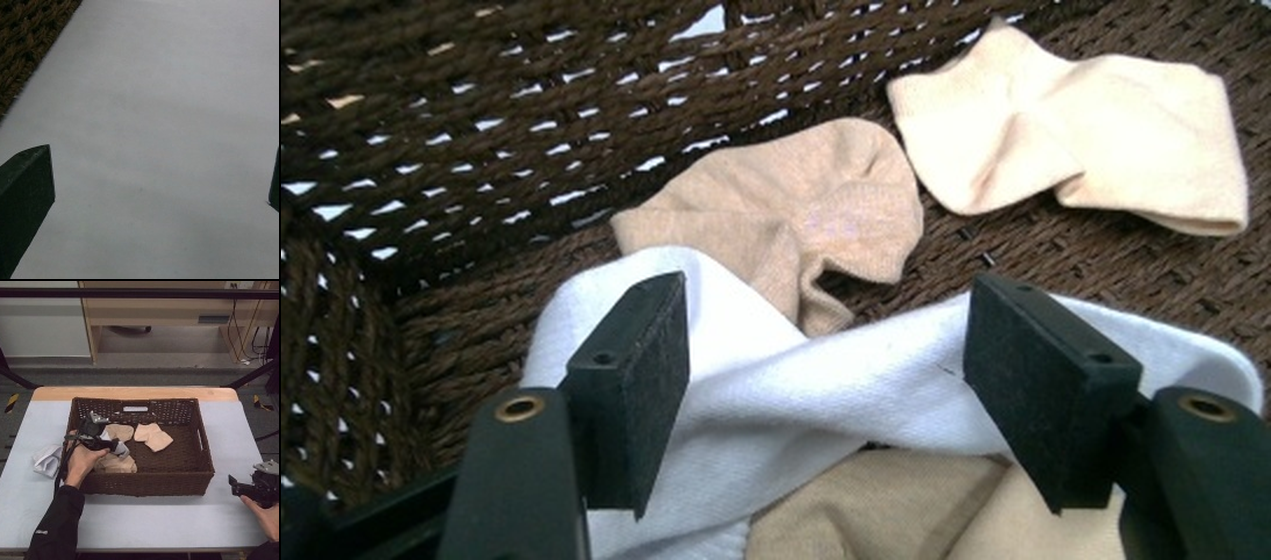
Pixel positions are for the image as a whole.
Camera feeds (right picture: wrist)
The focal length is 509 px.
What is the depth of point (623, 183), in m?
0.186
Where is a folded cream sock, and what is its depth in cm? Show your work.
Location: (1084, 129)
Opposite edges: (894, 110), (1237, 141)
Apparent size = √((1237 − 894)² + (141 − 110)²) = 344 px
Physical size ≈ 11.9 cm
Depth = focal length × physical size ÷ apparent size = 509 × 11.9 ÷ 344 = 17.6 cm
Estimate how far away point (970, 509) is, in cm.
13.0
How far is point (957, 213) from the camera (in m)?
0.183
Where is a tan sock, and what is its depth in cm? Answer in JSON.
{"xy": [889, 517], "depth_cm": 12.9}
